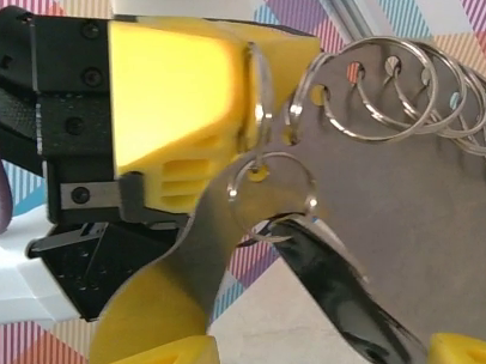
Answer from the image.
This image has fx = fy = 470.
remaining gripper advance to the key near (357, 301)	1.2 centimetres
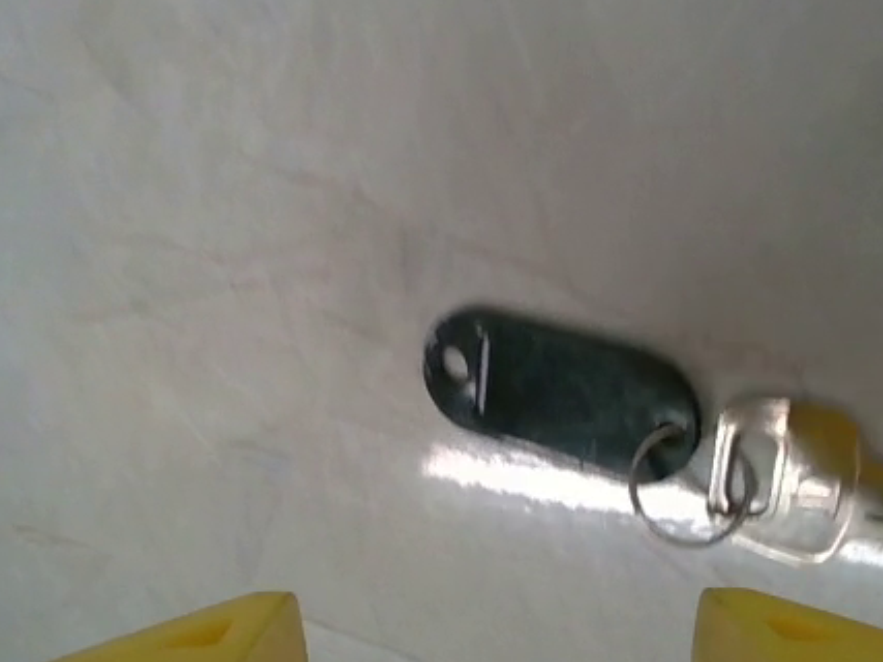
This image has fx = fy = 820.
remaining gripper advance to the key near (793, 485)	2.7 centimetres
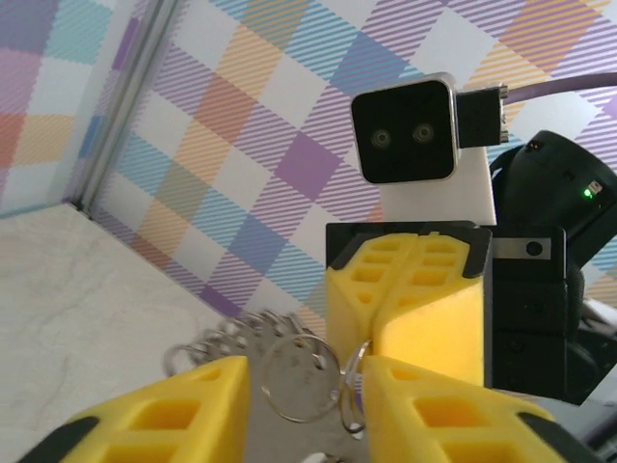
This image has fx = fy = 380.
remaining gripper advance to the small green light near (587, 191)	11.9 centimetres
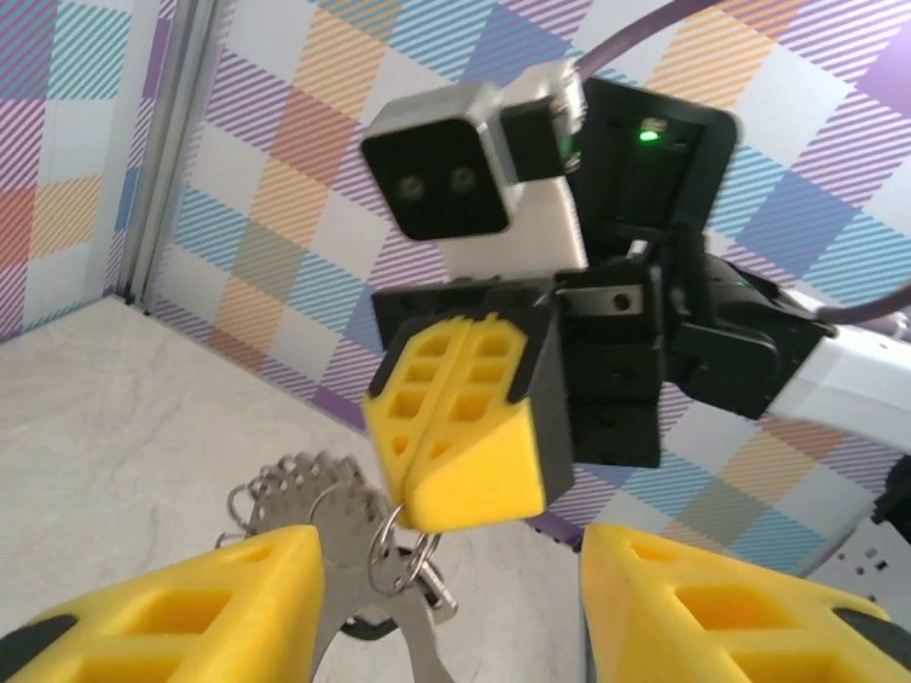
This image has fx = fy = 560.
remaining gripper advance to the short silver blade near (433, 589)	3.5 centimetres
